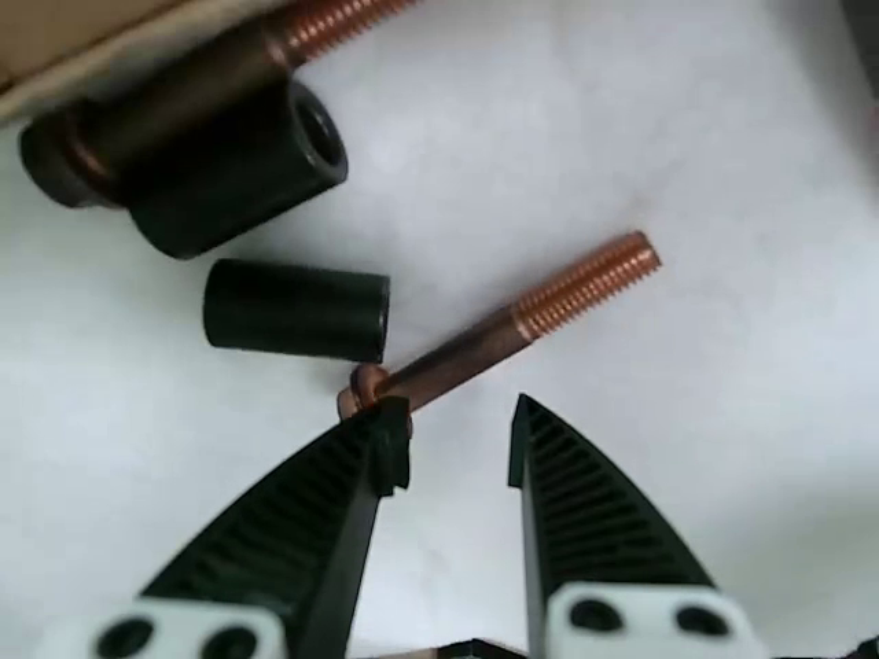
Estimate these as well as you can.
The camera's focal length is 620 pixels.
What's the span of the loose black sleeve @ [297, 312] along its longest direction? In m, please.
0.036 metres

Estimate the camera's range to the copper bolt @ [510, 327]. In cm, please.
13.5 centimetres

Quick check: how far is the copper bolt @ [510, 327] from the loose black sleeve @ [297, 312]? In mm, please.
46 millimetres

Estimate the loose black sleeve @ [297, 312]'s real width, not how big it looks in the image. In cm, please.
1.9 centimetres

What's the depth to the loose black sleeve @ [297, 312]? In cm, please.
12.2 centimetres

